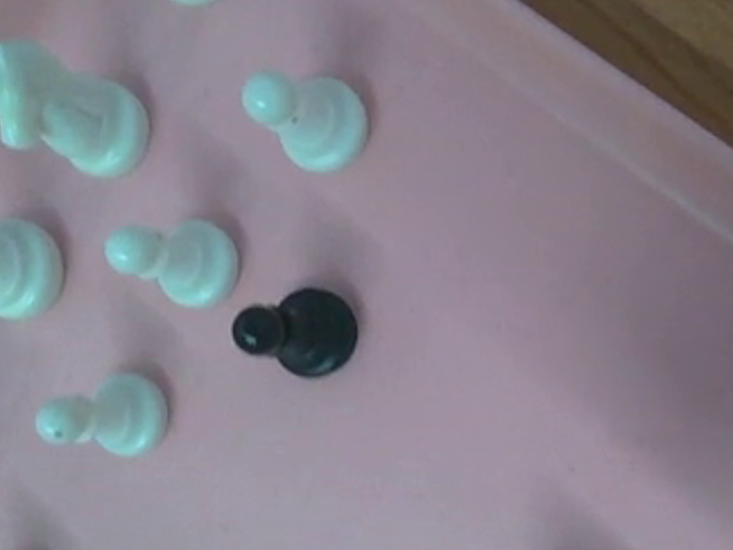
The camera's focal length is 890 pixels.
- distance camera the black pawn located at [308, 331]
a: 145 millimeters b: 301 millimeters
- a: 145 millimeters
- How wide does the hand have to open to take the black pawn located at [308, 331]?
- 14 millimeters
